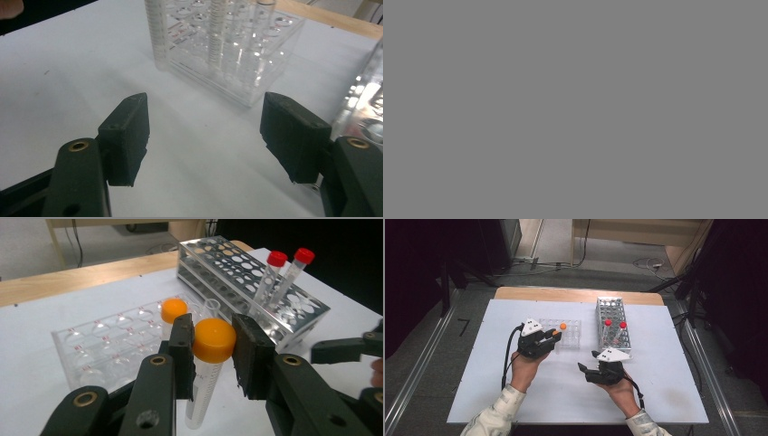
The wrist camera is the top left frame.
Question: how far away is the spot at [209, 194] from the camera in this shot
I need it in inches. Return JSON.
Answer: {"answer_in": 6.5}

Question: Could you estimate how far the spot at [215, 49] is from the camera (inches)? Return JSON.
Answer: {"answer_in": 8.2}

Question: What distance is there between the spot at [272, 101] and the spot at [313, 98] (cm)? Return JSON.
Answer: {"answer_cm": 17.1}

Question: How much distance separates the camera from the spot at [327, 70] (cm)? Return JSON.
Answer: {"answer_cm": 25.5}

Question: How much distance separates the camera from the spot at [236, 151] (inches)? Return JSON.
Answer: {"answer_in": 7.5}

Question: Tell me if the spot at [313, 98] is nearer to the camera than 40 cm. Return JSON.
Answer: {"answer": true}

